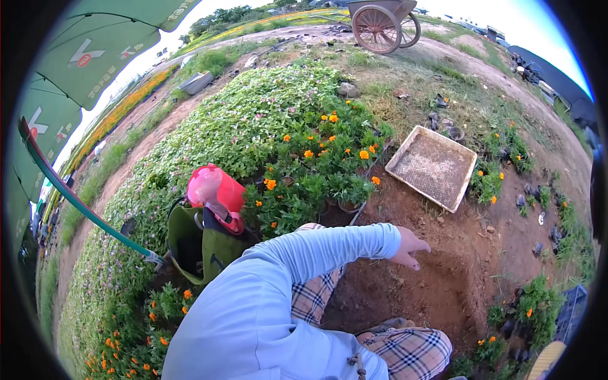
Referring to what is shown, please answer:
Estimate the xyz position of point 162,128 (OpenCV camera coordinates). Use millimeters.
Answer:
(-1931, -894, 1958)

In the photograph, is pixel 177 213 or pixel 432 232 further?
pixel 177 213

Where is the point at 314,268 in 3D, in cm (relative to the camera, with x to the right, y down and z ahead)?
(1.2, 12.3, 31.5)

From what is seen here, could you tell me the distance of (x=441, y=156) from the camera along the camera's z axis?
904 mm

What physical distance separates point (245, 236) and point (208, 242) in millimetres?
208

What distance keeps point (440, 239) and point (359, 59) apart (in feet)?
5.98

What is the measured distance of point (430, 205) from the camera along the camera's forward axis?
2.673ft

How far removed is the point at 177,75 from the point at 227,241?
6.40 meters

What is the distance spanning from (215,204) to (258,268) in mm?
754

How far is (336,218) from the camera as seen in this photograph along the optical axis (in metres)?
0.88

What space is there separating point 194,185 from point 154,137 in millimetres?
2135

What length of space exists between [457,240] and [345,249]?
637 mm

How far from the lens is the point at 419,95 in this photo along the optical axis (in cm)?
123.4

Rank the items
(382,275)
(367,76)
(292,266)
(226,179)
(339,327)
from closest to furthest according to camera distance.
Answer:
(292,266)
(339,327)
(382,275)
(226,179)
(367,76)

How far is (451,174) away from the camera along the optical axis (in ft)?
2.74

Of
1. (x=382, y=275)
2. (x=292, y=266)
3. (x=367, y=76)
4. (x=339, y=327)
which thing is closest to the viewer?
(x=292, y=266)

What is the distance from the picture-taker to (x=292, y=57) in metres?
2.03

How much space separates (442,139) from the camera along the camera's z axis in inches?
36.44

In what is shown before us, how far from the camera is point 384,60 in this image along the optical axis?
162.7 centimetres

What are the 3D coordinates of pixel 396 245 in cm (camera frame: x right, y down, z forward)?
(15.3, 8.7, 30.5)

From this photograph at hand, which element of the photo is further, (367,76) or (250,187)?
(367,76)

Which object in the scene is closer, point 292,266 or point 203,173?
point 292,266

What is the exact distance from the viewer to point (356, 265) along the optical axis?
0.78 metres
